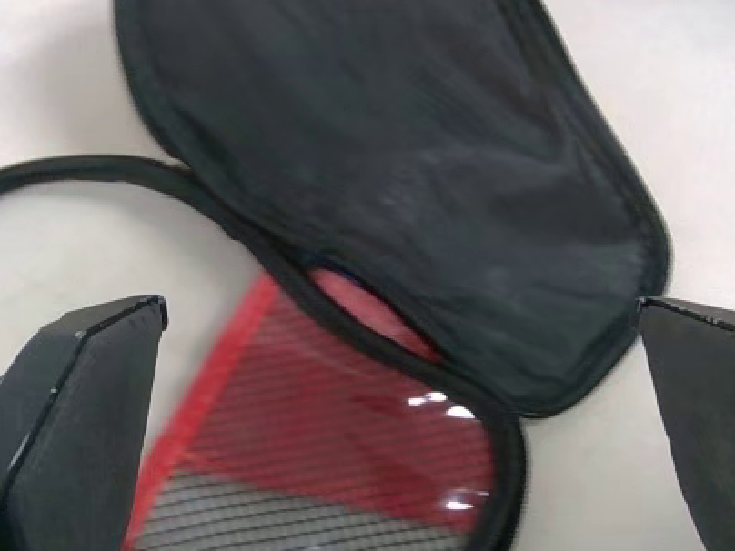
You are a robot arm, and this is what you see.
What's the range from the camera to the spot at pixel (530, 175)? 27.9 cm or so.
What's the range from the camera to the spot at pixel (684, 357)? 9.4 cm or so.
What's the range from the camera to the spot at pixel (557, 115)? 28.9 cm or so.
